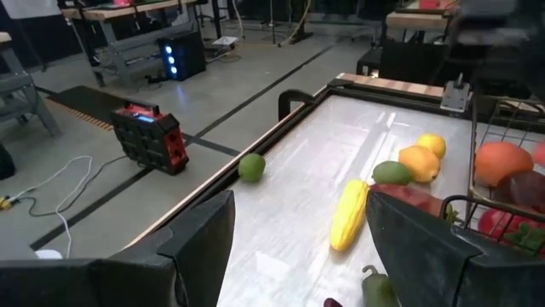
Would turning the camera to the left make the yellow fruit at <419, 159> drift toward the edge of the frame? yes
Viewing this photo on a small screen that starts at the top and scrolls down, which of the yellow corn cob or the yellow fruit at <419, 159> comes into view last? the yellow corn cob
